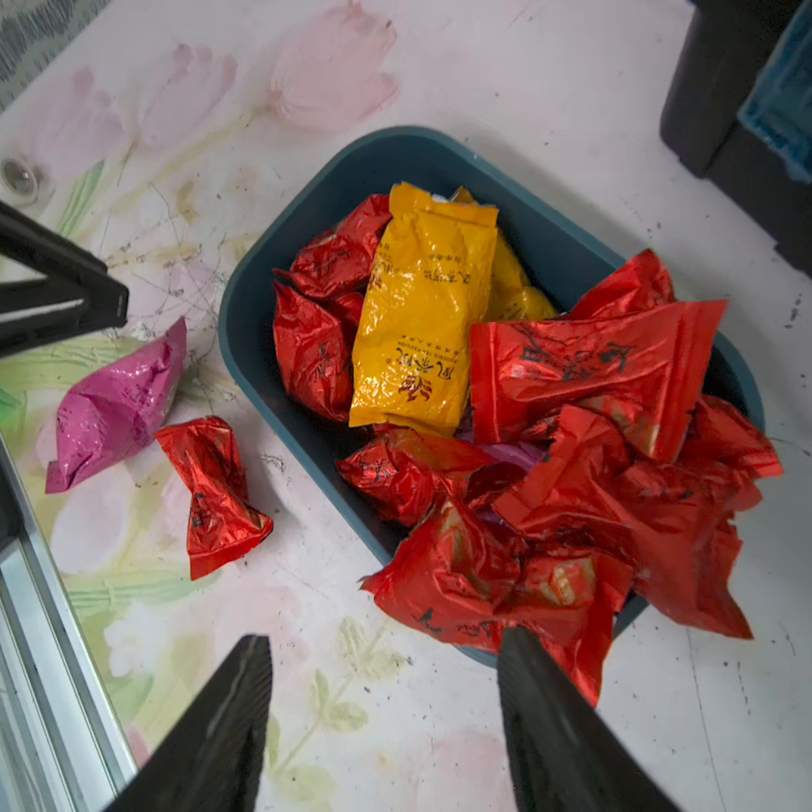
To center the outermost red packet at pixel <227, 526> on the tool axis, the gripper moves 9.4 centimetres to the left and 9.9 centimetres down.
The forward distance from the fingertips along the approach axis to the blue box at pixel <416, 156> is 22.3 centimetres.
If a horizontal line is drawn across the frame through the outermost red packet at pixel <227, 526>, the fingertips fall below it.
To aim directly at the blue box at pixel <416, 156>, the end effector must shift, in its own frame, up.
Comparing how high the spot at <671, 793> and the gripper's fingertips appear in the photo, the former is lower.
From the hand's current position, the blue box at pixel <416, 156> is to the right.
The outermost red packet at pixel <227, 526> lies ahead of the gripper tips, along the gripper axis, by 14.9 centimetres.
